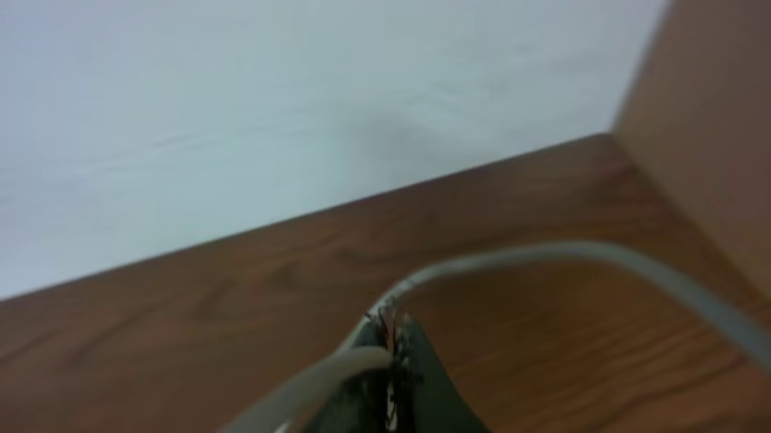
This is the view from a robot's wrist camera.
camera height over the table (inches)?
15.2
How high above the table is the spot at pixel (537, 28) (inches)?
6.9
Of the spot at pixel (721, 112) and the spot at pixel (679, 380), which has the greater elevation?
spot at pixel (721, 112)
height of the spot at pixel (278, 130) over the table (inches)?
5.2
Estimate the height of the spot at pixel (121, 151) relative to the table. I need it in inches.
6.1
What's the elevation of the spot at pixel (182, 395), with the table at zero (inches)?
0.0
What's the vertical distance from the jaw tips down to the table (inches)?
11.4
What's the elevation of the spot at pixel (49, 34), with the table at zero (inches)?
10.3
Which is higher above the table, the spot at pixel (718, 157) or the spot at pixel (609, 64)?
spot at pixel (609, 64)
